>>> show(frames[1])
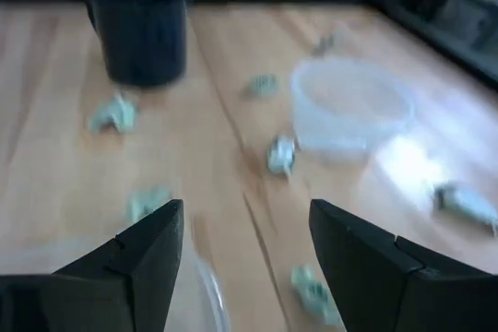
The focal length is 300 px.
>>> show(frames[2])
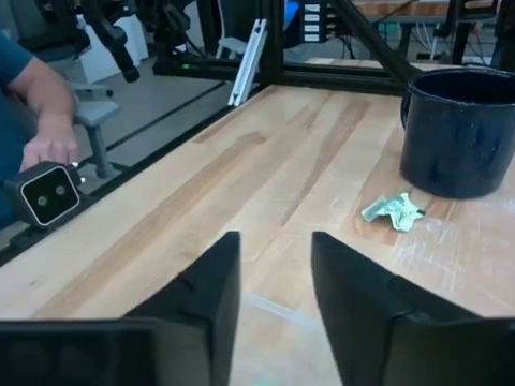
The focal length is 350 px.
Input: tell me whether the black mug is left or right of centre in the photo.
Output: Right
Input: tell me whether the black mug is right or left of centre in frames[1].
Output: Left
